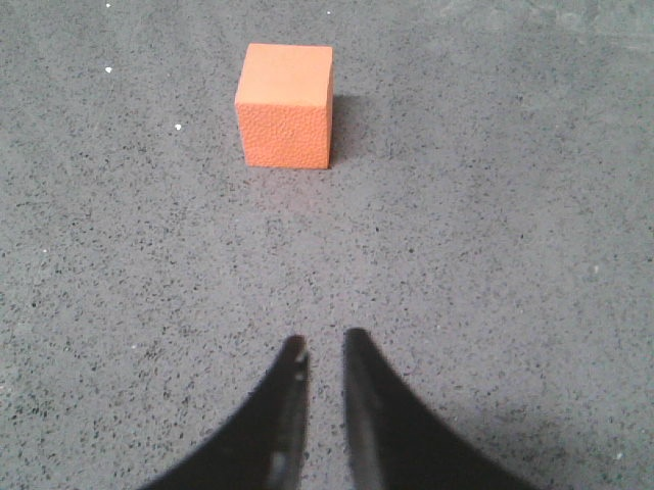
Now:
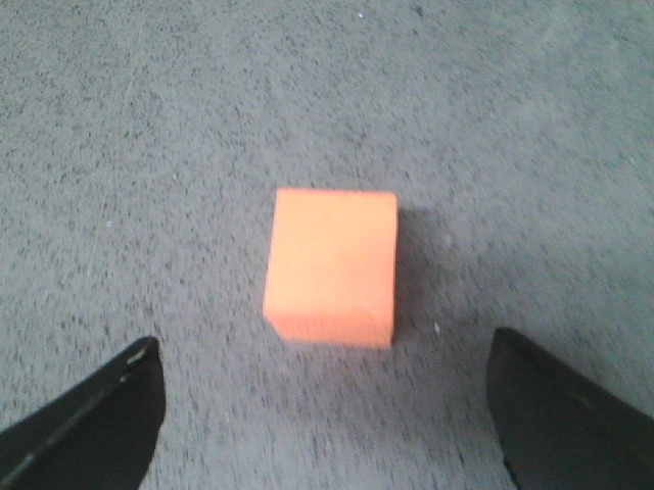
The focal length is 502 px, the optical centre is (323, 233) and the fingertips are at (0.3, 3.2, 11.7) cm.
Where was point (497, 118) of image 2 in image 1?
[411, 48]
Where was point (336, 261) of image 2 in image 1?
[288, 78]
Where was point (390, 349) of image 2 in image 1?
[328, 170]
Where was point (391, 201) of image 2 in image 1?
[328, 50]
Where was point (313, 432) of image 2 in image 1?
[267, 217]
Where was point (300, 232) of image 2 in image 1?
[264, 63]
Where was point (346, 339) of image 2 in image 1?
[295, 156]
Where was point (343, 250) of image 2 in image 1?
[293, 72]
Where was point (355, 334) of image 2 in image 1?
[301, 142]
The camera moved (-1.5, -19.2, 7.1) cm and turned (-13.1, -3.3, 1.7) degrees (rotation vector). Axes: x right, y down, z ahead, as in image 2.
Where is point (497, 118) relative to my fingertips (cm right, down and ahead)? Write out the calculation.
Same point in image 1: (411, 48)
Lens distortion: small
Without the rotation = (411, 48) rotated by (13.1, 3.3, -1.7) degrees = (446, -104)
Shift in y = -104 − 118 = -222 px
Pixels from centre = -104 − 233 = -337 px
Depth = (focal length × move down − pixels from centre × move ahead) / shift = (502 × (-19.2) − (-337) × 7.1) / (-222) = (-9638.4 − (-2392.7)) / (-222) = -7245.7 / (-222) = 32.6 cm
Right of the camera ≈ 11.2 cm
Down from the camera ≈ -7.4 cm
From the fingertips = (right, down, depth) − fingertips = (11.2, -7.4, 32.6) − (0.3, 3.2, 11.7) = (10.9, -10.6, 20.9) cm
Between the fingers? no
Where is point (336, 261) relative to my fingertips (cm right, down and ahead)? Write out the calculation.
Same point in image 1: (288, 78)
Lens distortion: small
Without the rotation = (288, 78) rotated by (13.1, 3.3, -1.7) degrees = (308, -58)
Shift in y = -58 − 261 = -319 px
Pixels from centre = -58 − 233 = -291 px
Depth = (focal length × move down − pixels from centre × move ahead) / shift = (502 × (-19.2) − (-291) × 7.1) / (-319) = (-9638.4 − (-2066.1)) / (-319) = -7572.3 / (-319) = 23.7 cm
Right of the camera = (x − centre x) × depth / focal length = (336 − 323) × 23.7 / 502 = 0.6 cm
Down from the camera = (y − centre y) × depth / focal length = (261 − 233) × 23.7 / 502 = 1.3 cm
From the fingertips = (right, down, depth) − fingertips = (0.6, 1.3, 23.7) − (0.3, 3.2, 11.7) = (0.3, -1.9, 12.0) cm
Between the fingers? no
